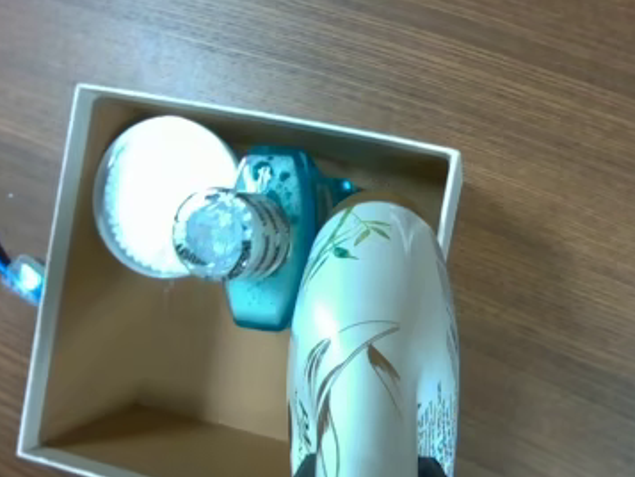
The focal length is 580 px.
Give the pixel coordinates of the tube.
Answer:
[374,342]

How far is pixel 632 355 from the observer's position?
314 mm

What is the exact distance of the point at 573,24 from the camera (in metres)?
0.33

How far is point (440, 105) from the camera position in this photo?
348mm

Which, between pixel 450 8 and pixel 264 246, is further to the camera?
pixel 450 8

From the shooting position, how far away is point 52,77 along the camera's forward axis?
1.368 feet

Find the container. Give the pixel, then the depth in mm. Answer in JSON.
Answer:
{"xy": [54, 440], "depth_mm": 313}

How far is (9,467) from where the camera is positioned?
1.374 ft

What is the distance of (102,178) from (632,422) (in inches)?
12.59

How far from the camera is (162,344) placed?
39.1 cm

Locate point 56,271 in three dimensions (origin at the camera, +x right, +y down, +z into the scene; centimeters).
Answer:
(-12.7, 1.7, 29.9)

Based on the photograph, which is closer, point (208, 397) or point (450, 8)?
point (450, 8)

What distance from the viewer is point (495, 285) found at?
336 millimetres

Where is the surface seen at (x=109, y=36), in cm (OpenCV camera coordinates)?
(-13.6, -13.3, 40.7)

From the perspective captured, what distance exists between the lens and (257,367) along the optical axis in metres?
0.37

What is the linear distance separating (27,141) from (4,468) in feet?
0.75

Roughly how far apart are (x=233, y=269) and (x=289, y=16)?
0.23 m

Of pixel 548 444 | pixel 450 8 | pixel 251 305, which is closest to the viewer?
pixel 251 305

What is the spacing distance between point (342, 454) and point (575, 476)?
0.32 m
